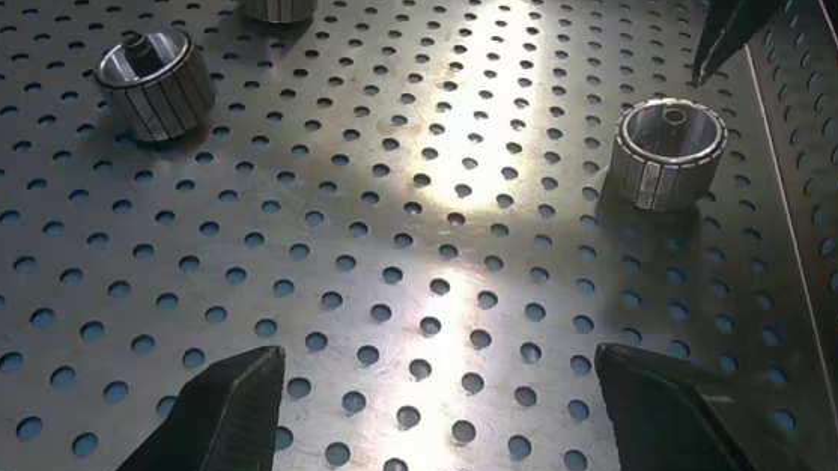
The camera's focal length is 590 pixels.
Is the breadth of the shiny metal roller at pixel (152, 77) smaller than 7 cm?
yes

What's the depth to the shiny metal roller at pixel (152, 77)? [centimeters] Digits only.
18.4

